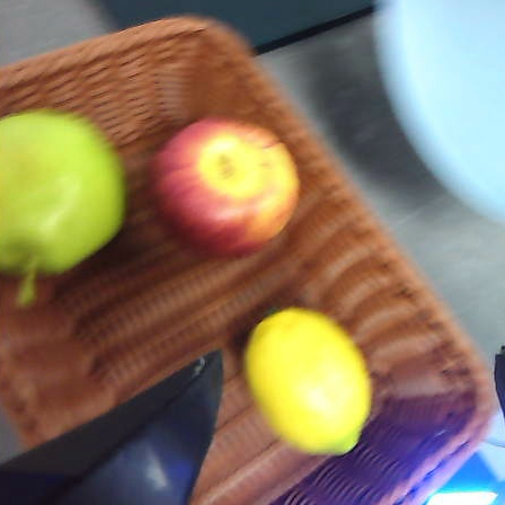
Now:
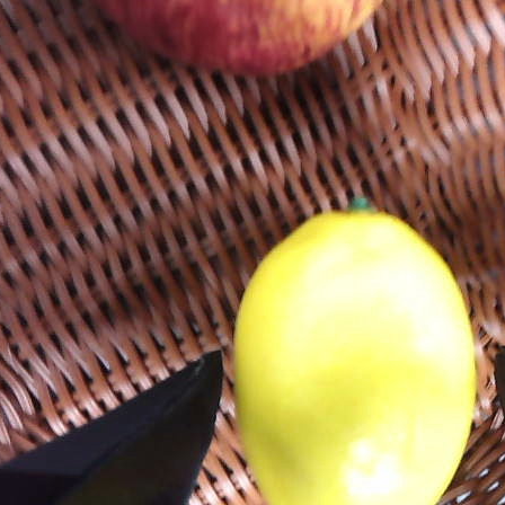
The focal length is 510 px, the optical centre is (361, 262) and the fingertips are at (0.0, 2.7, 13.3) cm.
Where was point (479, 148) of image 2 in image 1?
[338, 276]
